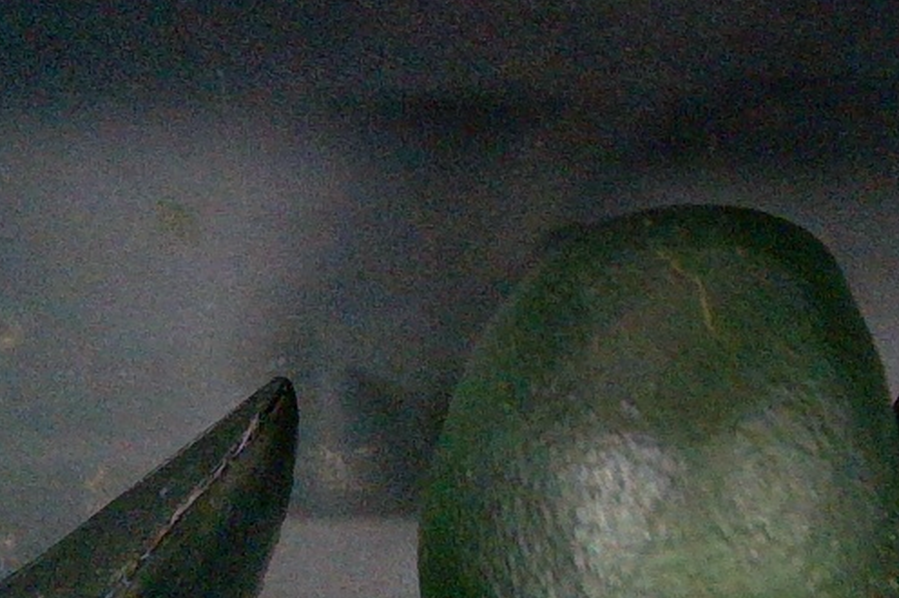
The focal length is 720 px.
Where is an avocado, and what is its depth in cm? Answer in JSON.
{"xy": [667, 488], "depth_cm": 6.3}
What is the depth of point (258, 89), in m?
0.108
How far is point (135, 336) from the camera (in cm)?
11.1
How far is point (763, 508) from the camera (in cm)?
6.3
